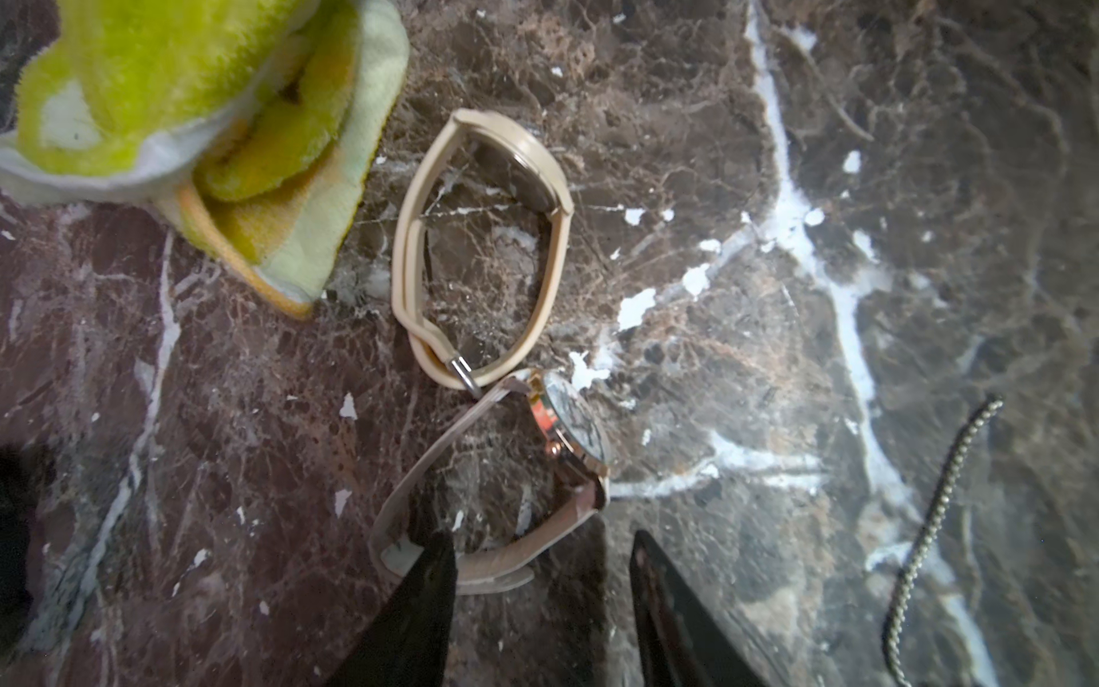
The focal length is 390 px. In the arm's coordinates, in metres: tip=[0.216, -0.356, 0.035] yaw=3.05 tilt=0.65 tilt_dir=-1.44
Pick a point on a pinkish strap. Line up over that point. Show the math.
Pinkish strap: pixel (550, 530)
Spot straight below the gripper: (549, 529)
Gap right in the image ≈ 0.000 m
Gap up in the image ≈ 0.000 m
Image right, in the arm's axes = (cos(yaw), sin(yaw)) = (cos(3.05), sin(3.05)) = (-0.996, 0.091)
Image up, in the arm's axes = (-sin(yaw), cos(yaw)) = (-0.091, -0.996)
Move = gap right · image right + gap up · image up = 0.000 · (-0.996, 0.091) + 0.000 · (-0.091, -0.996) = (0.000, 0.000) m
Target = tip + move = (0.216, -0.356) + (0.000, 0.000) = (0.216, -0.356) m
Distance to move = √(0.000² + 0.000²) = 0.000 m
Lined up to begin with (within 0.02 m)? 0.000 < 0.02, so yes
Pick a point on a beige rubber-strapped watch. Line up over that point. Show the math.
Beige rubber-strapped watch: pixel (476, 239)
Spot straight below the gripper: (549, 529)
Gap right in the image ≈ -0.025 m
Gap up in the image ≈ 0.085 m
Image right, in the arm's axes = (cos(yaw), sin(yaw)) = (cos(3.05), sin(3.05)) = (-0.996, 0.091)
Image up, in the arm's axes = (-sin(yaw), cos(yaw)) = (-0.091, -0.996)
Move = gap right · image right + gap up · image up = -0.025 · (-0.996, 0.091) + 0.085 · (-0.091, -0.996) = (0.017, -0.087) m
Target = tip + move = (0.216, -0.356) + (0.017, -0.087) = (0.233, -0.443) m
Distance to move = √(0.017² + (-0.087)²) = 0.089 m
Lined up to begin with (within 0.02 m)? 0.089 ≥ 0.02, so no
